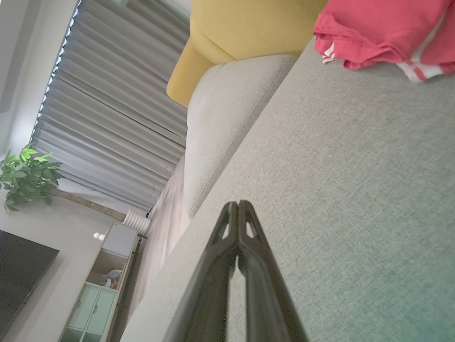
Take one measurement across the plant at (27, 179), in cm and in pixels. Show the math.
Actual size: about 74.5 cm
Edge pixels: (12, 211), (39, 155)
Size in the image = sqrt((39 - 12)^2 + (211 - 155)^2) = 62 px
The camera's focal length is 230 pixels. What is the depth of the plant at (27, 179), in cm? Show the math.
Depth = focal length * actual size / size in the image = 230 * 74.5 / 62 = 276.4 cm
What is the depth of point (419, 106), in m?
0.15
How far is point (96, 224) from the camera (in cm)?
324.6
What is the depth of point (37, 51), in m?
2.85
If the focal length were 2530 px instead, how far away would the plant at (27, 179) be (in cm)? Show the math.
Depth = focal length * actual size / size in the image = 2530 * 74.5 / 62 = 3040.1 cm
